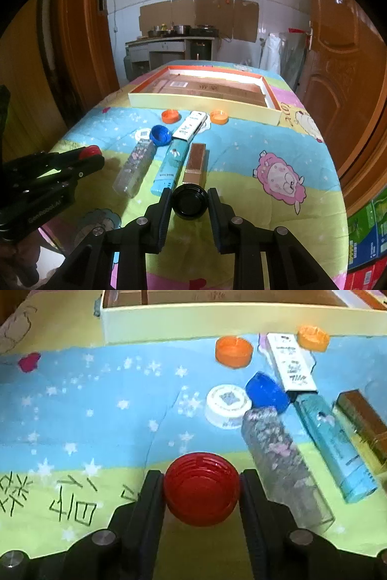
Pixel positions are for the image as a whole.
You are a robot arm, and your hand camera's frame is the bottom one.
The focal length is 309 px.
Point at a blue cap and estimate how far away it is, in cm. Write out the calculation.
Position in the image: (267, 391)
Endpoints: (249, 380), (281, 412)
Span in the image = sqrt((281 - 249)**2 + (412 - 380)**2) = 45 px
Physical span ~ 2.9 cm
Depth = focal length * physical span / span in the image = 309 * 2.9 / 45 = 19.9 cm
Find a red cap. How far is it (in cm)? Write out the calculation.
Position in the image: (201, 489)
Endpoints: (202, 452), (202, 527)
Span in the image = 527 - 452 = 75 px
Physical span ~ 2.9 cm
Depth = focal length * physical span / span in the image = 309 * 2.9 / 75 = 11.9 cm
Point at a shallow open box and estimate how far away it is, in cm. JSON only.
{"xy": [247, 322], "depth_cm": 26.1}
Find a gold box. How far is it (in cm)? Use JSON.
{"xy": [369, 427], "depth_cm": 17.5}
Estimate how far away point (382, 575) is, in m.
0.056
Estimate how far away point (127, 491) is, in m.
0.151
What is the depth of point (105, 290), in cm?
25.6
